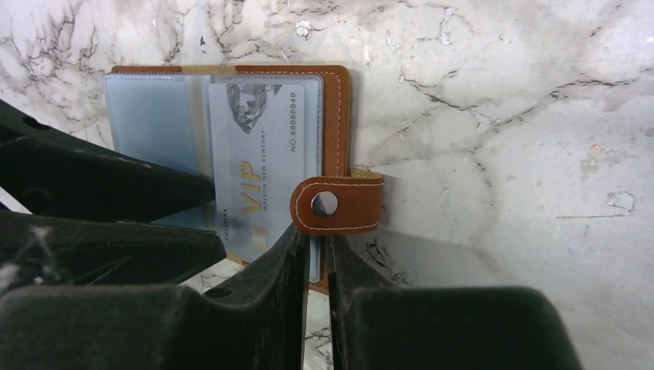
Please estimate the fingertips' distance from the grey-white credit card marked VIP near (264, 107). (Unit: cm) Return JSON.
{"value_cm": 5.8}
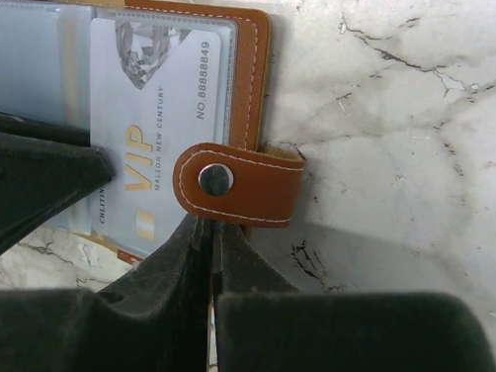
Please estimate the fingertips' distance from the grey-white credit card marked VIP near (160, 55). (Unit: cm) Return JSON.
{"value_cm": 5.7}
